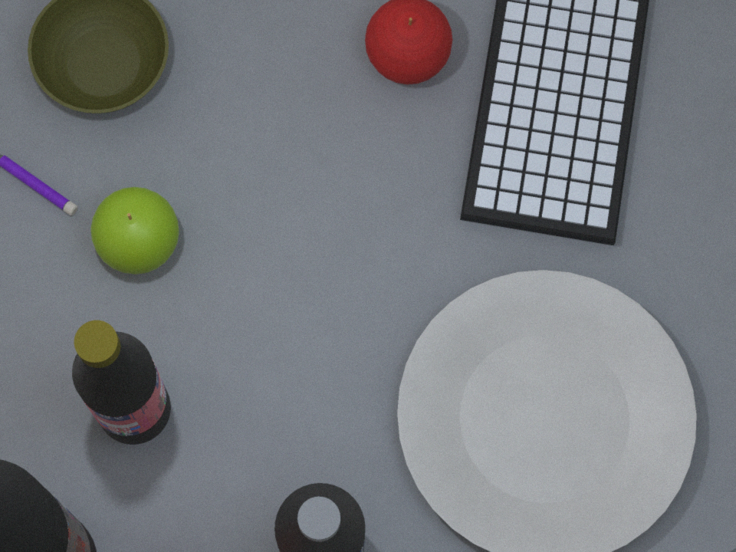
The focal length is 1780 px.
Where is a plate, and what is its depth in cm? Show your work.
Pixel: (547, 415)
Opposite edges: (397, 410), (695, 410)
Apparent size = 695 − 397 = 298 px
Actual size ≈ 23.9 cm
Depth = focal length × actual size ÷ apparent size = 1780 × 23.9 ÷ 298 = 142.8 cm
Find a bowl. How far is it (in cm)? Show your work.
Pixel: (97, 52)
Opposite edges: (28, 56), (167, 56)
Apparent size = 167 − 28 = 139 px
Actual size ≈ 11.6 cm
Depth = focal length × actual size ÷ apparent size = 1780 × 11.6 ÷ 139 = 148.5 cm
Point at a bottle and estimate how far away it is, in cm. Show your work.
Pixel: (320, 520)
Opposite edges: (276, 517), (363, 517)
Apparent size = 363 − 276 = 87 px
Actual size ≈ 6.3 cm
Depth = focal length × actual size ÷ apparent size = 1780 × 6.3 ÷ 87 = 128.9 cm
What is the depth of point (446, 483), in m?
1.418
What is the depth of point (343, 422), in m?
1.445
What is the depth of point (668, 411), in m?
1.436
